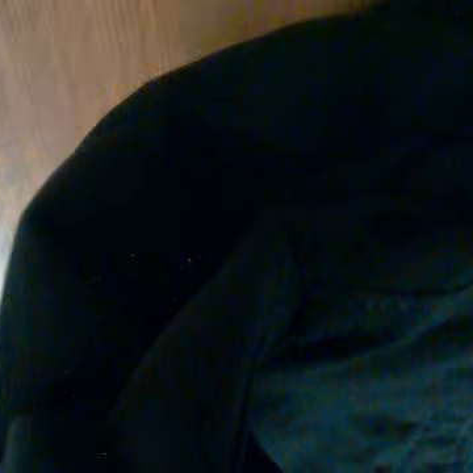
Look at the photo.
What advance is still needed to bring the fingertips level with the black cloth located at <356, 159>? 6.9 centimeters
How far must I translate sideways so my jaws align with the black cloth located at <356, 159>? right by 5.9 centimeters
